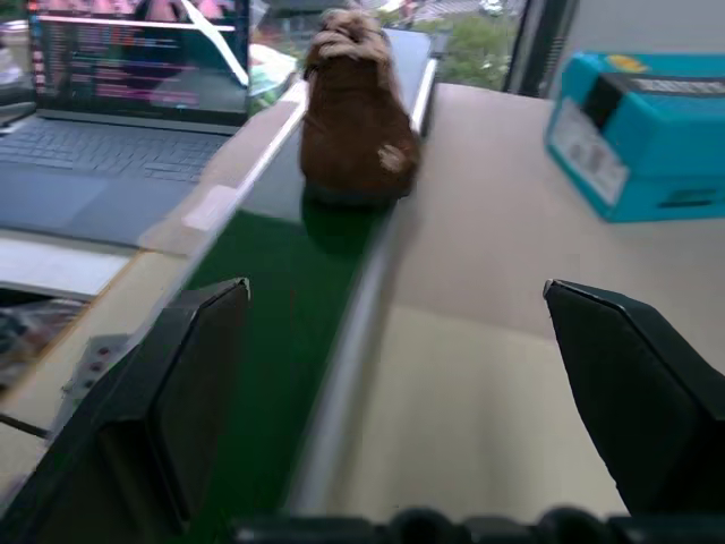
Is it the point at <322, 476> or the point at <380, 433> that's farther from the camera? The point at <380, 433>.
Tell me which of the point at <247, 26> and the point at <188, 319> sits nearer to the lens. The point at <188, 319>.
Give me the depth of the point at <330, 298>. 21 cm.
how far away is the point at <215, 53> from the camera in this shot 54 cm.
